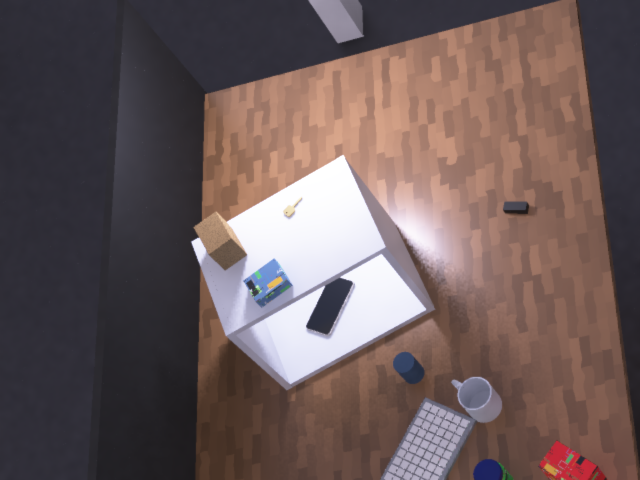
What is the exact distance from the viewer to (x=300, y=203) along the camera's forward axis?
313.9 centimetres

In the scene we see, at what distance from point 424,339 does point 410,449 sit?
25.9 cm

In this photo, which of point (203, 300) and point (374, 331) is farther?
point (203, 300)

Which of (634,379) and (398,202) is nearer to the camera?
(398,202)

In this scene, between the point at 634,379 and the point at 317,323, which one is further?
the point at 634,379

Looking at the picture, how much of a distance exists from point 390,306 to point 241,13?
1.999m

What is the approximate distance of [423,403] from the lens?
123.88 inches

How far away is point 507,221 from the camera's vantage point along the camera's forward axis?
3.284 meters

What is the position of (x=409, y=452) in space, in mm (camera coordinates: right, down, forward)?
(189, 448, 3108)

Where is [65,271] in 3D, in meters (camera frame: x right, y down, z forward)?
(-0.829, 0.103, 4.799)

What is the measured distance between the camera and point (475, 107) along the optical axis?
3.459 m

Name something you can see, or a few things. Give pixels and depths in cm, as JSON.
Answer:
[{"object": "box", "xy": [267, 283], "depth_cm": 304.5}, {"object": "cylinder", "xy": [408, 367], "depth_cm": 314.0}]

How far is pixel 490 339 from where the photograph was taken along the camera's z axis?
316.9 cm

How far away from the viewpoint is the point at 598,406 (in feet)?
9.852

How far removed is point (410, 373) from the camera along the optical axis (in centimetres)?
314.8

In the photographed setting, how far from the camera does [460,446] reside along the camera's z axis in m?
3.068

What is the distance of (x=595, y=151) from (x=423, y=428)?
731 mm

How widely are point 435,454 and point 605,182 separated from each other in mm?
1361
